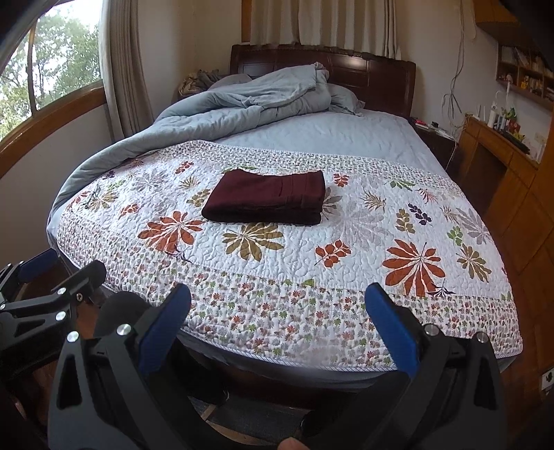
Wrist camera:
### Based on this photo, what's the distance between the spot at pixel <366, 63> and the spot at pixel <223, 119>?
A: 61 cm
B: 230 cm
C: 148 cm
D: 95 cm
C

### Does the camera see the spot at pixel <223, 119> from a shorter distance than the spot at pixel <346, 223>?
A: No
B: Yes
A

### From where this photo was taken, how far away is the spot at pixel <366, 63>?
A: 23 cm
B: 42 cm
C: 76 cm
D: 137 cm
D

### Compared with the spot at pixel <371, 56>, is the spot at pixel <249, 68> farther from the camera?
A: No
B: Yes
B

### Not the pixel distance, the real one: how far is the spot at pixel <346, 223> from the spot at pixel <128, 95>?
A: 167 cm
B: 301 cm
A

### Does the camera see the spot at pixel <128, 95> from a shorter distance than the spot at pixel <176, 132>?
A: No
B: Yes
A

